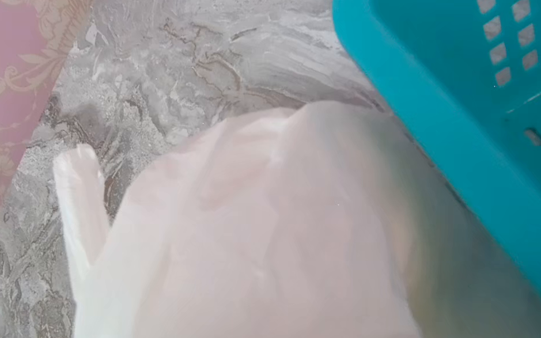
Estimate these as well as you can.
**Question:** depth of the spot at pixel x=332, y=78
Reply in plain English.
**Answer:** Measured from the camera, the spot at pixel x=332, y=78 is 280 mm away.

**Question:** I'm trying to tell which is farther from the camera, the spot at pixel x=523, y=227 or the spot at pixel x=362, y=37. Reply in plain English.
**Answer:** Of the spot at pixel x=523, y=227 and the spot at pixel x=362, y=37, the more distant from the viewpoint is the spot at pixel x=362, y=37.

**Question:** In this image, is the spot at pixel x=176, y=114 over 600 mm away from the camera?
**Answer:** no

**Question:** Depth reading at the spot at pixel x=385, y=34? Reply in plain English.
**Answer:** The spot at pixel x=385, y=34 has a depth from the camera of 146 mm.

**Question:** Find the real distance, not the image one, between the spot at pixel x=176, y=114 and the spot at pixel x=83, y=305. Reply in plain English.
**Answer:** Between the spot at pixel x=176, y=114 and the spot at pixel x=83, y=305, the distance is 254 mm.

